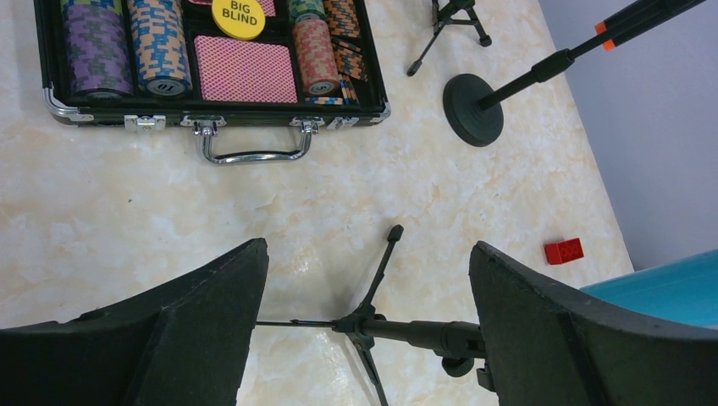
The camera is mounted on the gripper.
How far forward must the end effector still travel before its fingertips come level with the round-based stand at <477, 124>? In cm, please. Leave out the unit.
33.5
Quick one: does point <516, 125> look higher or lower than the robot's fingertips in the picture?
higher
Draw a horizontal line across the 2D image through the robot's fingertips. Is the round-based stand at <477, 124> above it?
yes
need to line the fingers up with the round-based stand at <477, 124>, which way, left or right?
right
